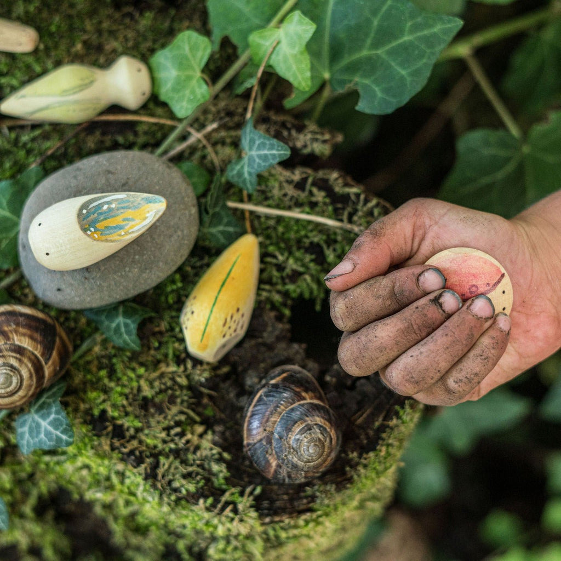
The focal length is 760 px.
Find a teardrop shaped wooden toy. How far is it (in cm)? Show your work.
Position in the image: (91, 228)
Opposite edges: (30, 248), (165, 202)
Size in pixels = √((165 − 30)² + (248 − 202)²) = 143 px
Physical size ≈ 4.7 cm
Depth = focal length × physical size ÷ size in pixels = 760 × 4.7 ÷ 143 = 25.0 cm
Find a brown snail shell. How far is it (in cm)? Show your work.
Position in the image: (290, 427)
Opposite edges: (284, 366), (296, 482)
Size in pixels = √((296 − 284)² + (482 − 366)²) = 117 px
Physical size ≈ 4.1 cm
Depth = focal length × physical size ÷ size in pixels = 760 × 4.1 ÷ 117 = 26.6 cm
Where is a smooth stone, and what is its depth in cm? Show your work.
Position in the image: (130, 258)
Opposite edges: (35, 291), (183, 176)
Size in pixels = √((183 − 35)² + (291 − 176)²) = 187 px
Physical size ≈ 6.6 cm
Depth = focal length × physical size ÷ size in pixels = 760 × 6.6 ÷ 187 = 26.8 cm
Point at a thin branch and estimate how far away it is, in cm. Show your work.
Position in the image: (295, 215)
Opposite edges: (226, 202), (363, 229)
Size in pixels = √((363 − 226)² + (229 − 202)²) = 140 px
Physical size ≈ 5.3 cm
Depth = focal length × physical size ÷ size in pixels = 760 × 5.3 ÷ 140 = 28.8 cm
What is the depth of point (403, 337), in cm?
22.9
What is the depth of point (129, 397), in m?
0.288
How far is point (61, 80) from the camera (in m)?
0.288
